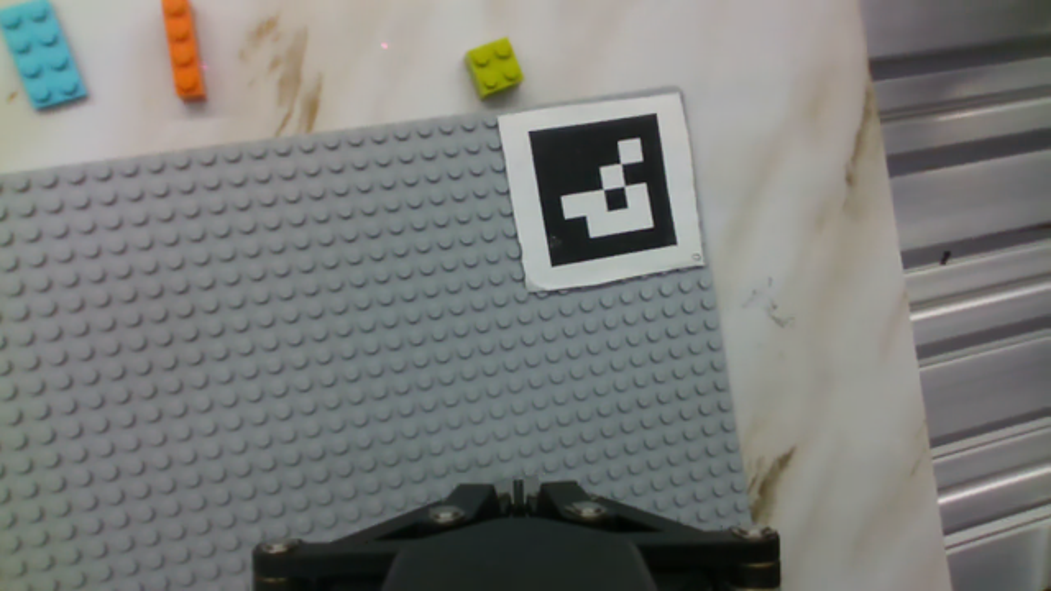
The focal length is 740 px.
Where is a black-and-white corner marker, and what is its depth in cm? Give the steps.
Pixel: (600, 161)
Opposite edges: (512, 206), (692, 176)
Size in the image = sqrt((692 - 512)**2 + (206 - 176)**2) = 182 px
Physical size ~ 7.1 cm
Distance = focal length * physical size / size in the image = 740 * 7.1 / 182 = 28.9 cm
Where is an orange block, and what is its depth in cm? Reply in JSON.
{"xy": [181, 59], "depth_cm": 23.6}
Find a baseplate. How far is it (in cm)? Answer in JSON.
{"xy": [289, 360], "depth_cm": 25.4}
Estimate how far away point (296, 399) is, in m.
0.254
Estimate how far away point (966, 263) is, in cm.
31.8
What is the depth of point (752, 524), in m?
0.294
